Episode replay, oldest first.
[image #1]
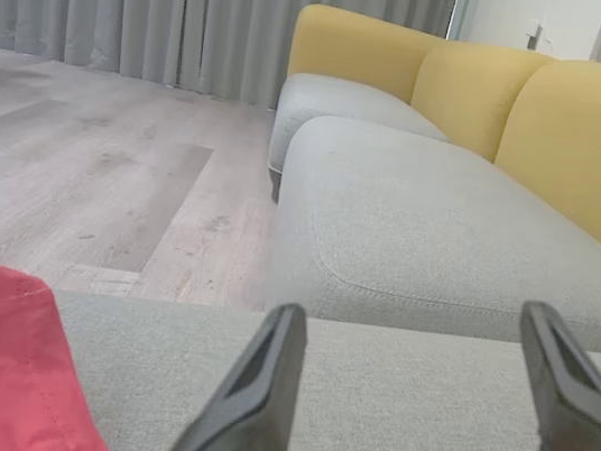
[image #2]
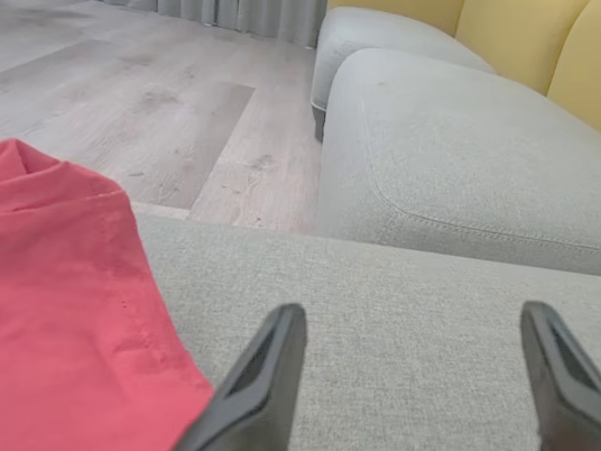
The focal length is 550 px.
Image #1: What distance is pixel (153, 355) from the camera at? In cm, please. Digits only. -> 33.2
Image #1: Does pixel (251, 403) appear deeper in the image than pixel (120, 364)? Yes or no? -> No
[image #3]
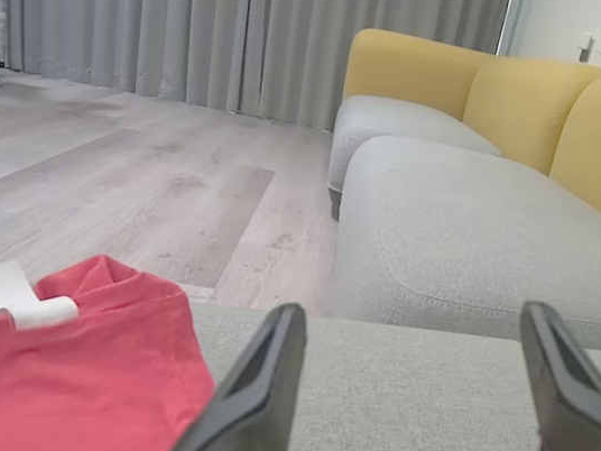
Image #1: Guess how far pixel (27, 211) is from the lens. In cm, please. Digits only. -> 144.4
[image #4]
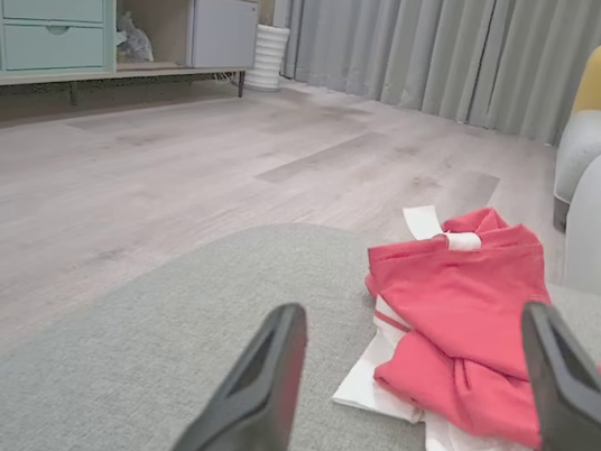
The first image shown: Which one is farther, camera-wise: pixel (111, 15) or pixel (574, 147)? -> pixel (111, 15)
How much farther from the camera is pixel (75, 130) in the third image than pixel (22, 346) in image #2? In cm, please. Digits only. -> 233.5
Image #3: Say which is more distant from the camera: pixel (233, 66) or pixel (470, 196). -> pixel (233, 66)
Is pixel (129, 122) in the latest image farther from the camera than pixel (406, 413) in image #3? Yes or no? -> Yes
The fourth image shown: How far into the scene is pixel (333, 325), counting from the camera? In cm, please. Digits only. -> 34.7
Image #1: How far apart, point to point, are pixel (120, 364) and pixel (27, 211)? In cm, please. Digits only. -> 125.2
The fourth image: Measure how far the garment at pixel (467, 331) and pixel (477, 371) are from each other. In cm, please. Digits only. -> 3.0
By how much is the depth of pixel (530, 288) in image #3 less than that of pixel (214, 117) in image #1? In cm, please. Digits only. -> 234.0
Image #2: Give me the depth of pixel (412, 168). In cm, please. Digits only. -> 63.2
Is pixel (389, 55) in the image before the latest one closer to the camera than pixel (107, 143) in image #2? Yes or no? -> No
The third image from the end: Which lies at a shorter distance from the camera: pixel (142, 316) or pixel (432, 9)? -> pixel (142, 316)
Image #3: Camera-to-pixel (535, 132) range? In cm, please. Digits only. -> 170.2
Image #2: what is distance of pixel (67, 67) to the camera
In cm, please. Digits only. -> 206.7
